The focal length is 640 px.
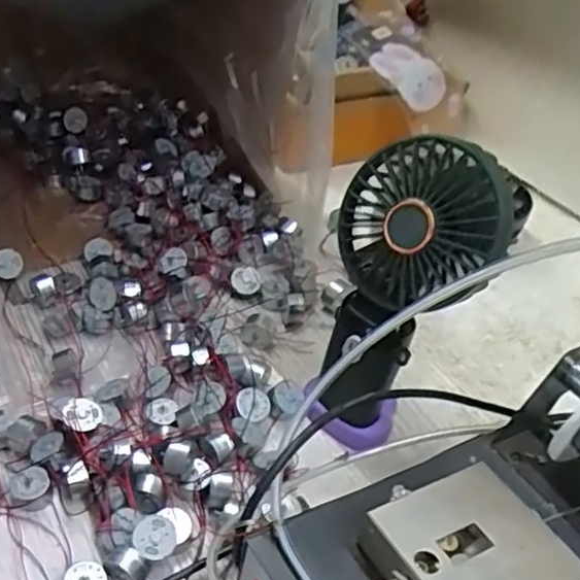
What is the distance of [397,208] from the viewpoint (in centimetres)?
35.7

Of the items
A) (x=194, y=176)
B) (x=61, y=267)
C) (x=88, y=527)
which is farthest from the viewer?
(x=194, y=176)

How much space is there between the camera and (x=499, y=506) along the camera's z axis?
28.9 cm

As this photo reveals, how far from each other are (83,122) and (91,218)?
111mm

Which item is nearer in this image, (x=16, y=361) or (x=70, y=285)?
(x=16, y=361)

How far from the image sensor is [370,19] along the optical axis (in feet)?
2.282

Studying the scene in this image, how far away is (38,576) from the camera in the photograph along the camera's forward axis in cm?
31.2

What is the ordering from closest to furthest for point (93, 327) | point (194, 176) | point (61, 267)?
point (93, 327) < point (61, 267) < point (194, 176)

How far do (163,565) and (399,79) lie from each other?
492 millimetres

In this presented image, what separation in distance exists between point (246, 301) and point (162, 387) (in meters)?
0.126

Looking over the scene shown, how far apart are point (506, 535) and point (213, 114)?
493mm

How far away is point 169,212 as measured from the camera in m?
0.547

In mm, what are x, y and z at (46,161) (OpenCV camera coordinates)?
(-222, -116, 580)

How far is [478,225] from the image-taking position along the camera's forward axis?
1.108 ft

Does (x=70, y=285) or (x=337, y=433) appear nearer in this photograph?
(x=337, y=433)

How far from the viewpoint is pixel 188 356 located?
1.425 ft

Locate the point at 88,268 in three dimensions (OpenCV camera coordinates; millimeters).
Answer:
(-161, -17, 504)

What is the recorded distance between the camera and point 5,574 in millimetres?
308

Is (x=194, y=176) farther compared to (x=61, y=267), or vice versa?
(x=194, y=176)

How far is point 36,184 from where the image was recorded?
57.4cm

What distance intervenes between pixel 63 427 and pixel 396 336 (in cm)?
20.2

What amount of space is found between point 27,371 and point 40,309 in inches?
2.60

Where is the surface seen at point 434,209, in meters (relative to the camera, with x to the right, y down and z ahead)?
(0.070, -0.037, 0.352)
